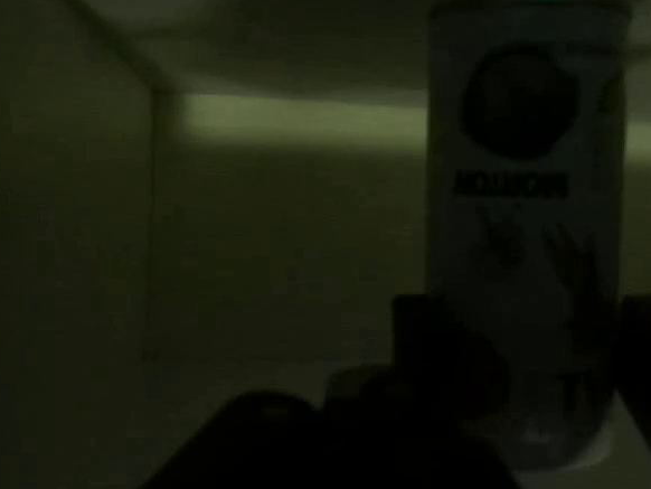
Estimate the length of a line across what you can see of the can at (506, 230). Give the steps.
True size: about 3.8 cm
Edge pixels: (426, 229), (618, 233)
Size in the image = sqrt((618 - 426)^2 + (233 - 229)^2) = 192 px
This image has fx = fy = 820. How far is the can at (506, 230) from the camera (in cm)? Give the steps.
Depth = focal length * true size / size in the image = 820 * 3.8 / 192 = 16.2 cm
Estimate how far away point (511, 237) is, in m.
0.155
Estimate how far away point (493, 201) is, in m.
0.156
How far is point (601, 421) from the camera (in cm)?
15.9
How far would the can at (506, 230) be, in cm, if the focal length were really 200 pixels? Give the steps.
Depth = focal length * true size / size in the image = 200 * 3.8 / 192 = 4.0 cm
